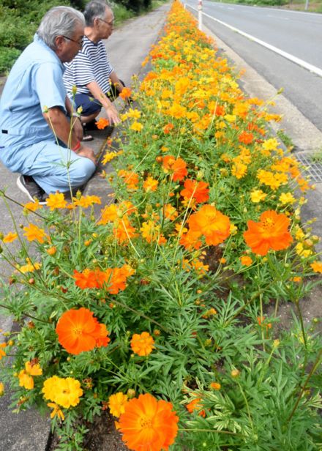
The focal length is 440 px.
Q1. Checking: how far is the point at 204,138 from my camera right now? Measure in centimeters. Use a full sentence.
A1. From where the picture was taken, the point at 204,138 is about 193.7 centimeters away.

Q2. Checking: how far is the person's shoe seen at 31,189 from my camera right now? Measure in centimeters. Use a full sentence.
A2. From where the picture was taken, the person's shoe seen at 31,189 is about 212.4 centimeters away.

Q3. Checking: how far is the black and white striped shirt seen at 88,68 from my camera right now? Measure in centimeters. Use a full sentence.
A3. From where the picture was taken, the black and white striped shirt seen at 88,68 is about 251.3 centimeters away.

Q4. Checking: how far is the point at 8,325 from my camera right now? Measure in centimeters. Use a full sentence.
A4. From where the picture was taken, the point at 8,325 is about 151.5 centimeters away.

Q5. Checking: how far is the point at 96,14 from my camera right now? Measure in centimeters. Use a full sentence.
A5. From where the picture was taken, the point at 96,14 is about 241.5 centimeters away.

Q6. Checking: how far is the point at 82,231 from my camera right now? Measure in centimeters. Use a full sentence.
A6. From where the picture was taken, the point at 82,231 is about 144.7 centimeters away.

